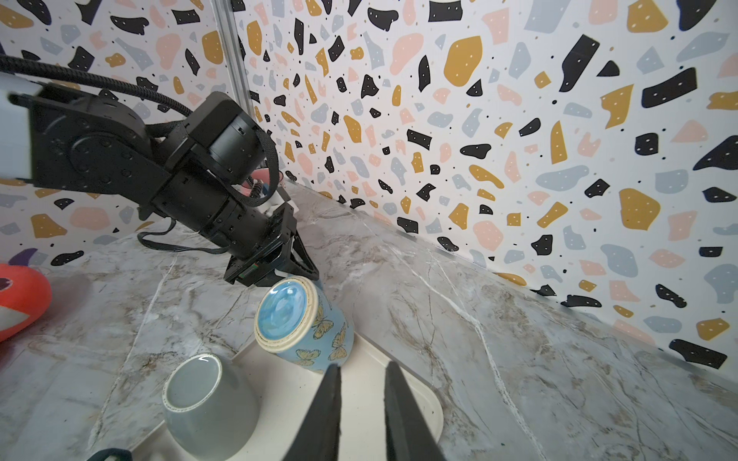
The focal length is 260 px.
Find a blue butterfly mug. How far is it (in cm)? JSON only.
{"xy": [303, 330], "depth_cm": 26.5}
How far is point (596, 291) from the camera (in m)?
0.45
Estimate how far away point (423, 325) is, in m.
0.43
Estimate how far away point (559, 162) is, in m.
0.40
